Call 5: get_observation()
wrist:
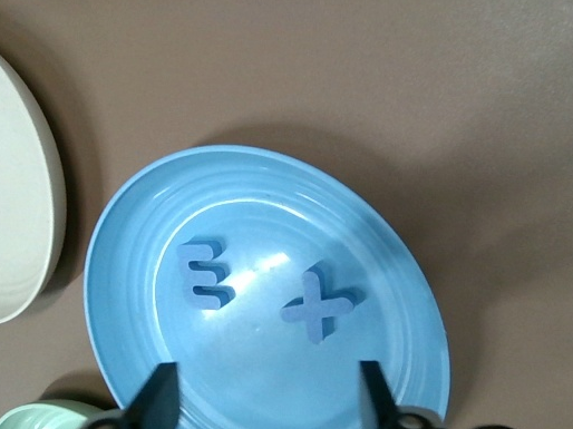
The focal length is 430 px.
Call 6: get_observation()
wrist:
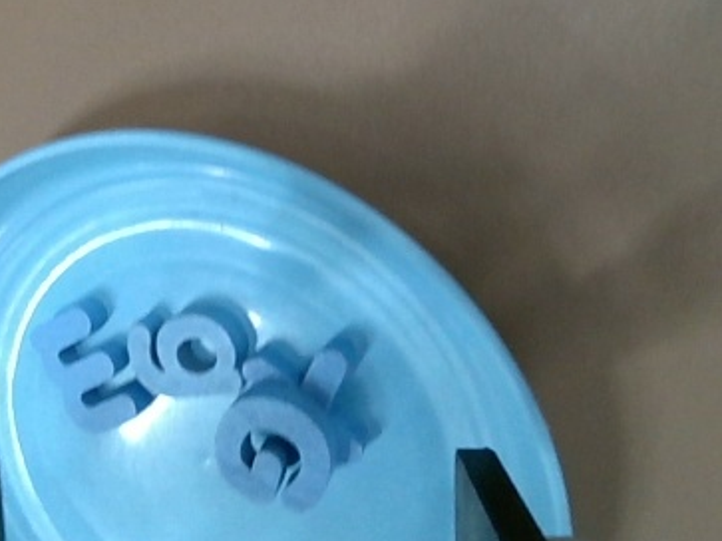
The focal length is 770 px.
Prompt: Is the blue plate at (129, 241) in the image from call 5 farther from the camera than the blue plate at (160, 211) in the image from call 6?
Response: yes

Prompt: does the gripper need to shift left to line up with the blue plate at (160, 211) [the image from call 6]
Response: yes

